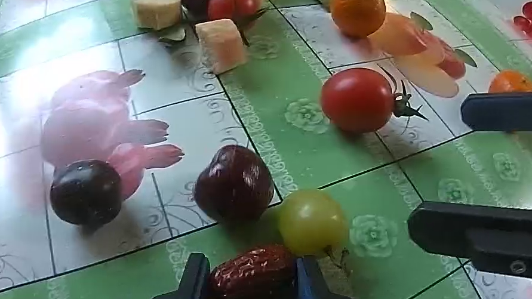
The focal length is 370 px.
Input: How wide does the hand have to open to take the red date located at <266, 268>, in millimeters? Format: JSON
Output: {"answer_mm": 15}
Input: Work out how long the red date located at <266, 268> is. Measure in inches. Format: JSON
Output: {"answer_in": 1.1}
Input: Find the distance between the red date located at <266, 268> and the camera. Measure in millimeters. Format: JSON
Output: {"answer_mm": 114}
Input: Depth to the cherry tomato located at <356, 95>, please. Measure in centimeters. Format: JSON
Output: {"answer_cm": 15.5}
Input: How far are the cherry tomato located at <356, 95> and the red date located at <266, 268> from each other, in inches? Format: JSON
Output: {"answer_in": 3.5}
